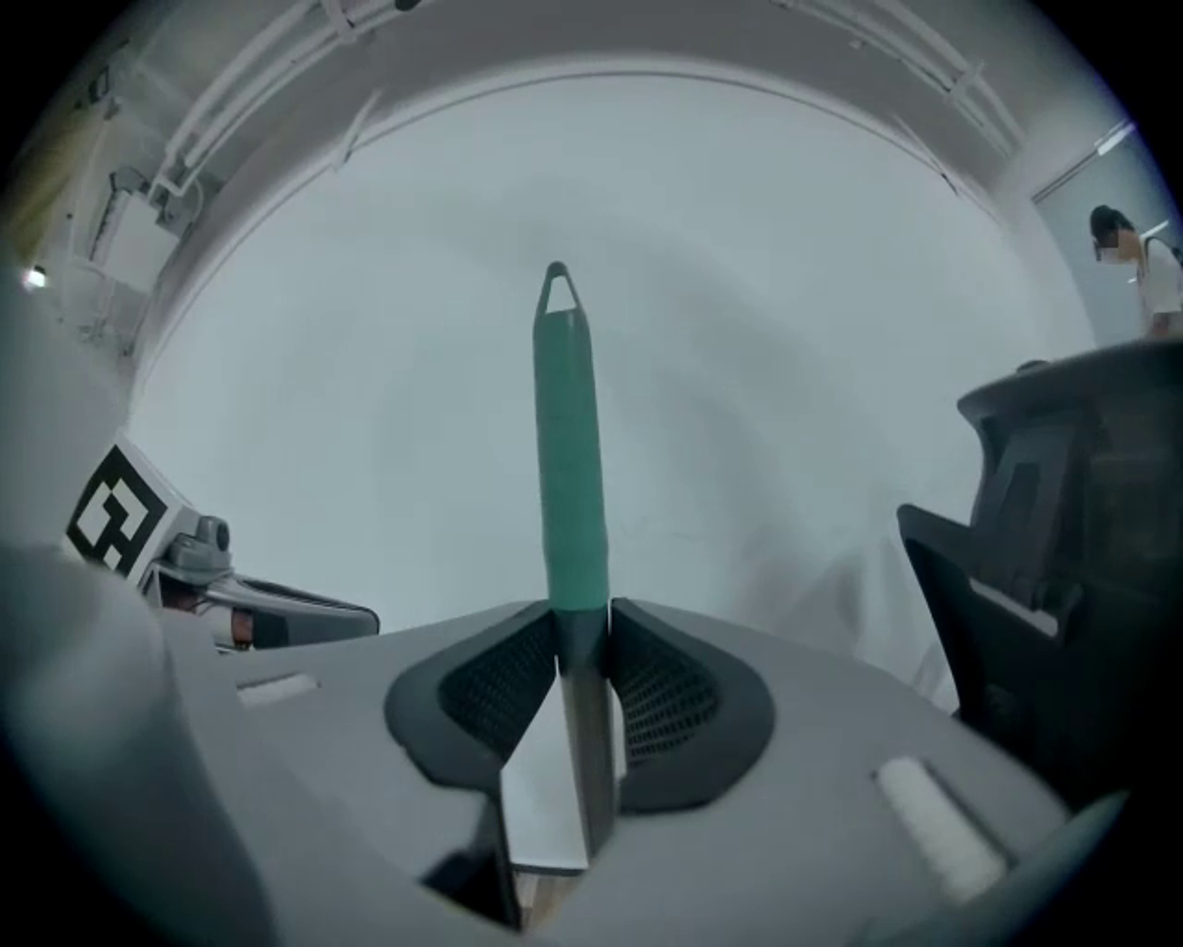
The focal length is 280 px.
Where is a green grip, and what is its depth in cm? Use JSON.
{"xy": [572, 461], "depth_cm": 9.7}
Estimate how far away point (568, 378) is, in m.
0.098
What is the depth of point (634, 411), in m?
0.364
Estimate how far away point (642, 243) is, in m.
0.368
